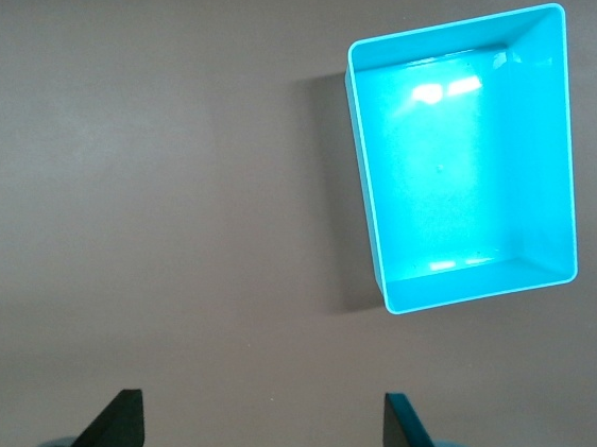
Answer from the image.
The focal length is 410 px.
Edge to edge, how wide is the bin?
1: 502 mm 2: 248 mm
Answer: 2: 248 mm
